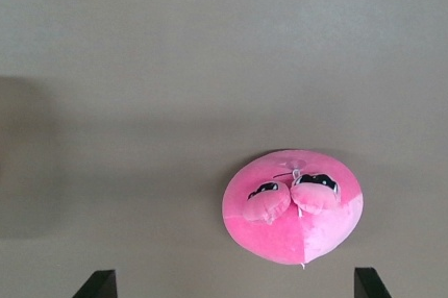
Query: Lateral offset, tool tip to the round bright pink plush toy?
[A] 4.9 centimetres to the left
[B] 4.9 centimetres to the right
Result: [B] 4.9 centimetres to the right
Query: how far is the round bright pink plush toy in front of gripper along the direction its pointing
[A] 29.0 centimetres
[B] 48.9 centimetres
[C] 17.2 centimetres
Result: [A] 29.0 centimetres
